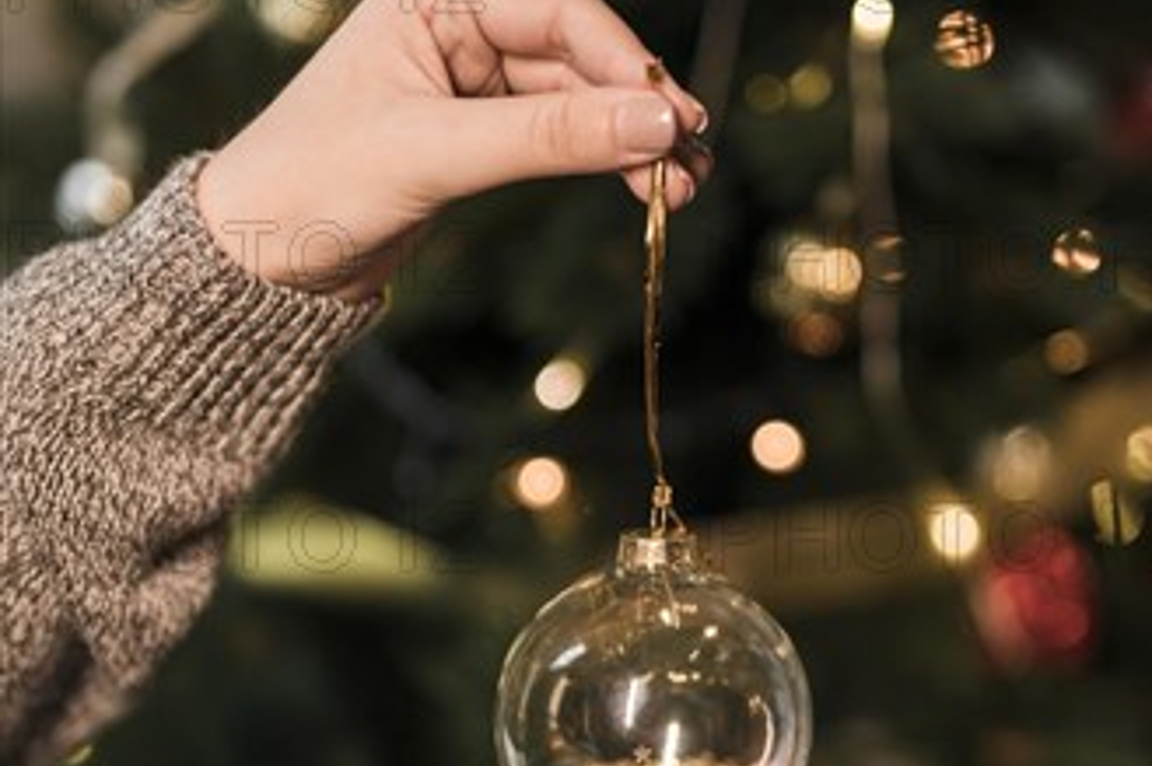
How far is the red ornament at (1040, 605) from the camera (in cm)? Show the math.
Edges: (1032, 528), (1032, 667)
Real span ≈ 6.9 cm
Span in the image = 667 - 528 = 139 px
Focal length ≈ 2330 px
Depth = focal length · real span / span in the image = 2330 · 6.9 / 139 = 115.7 cm
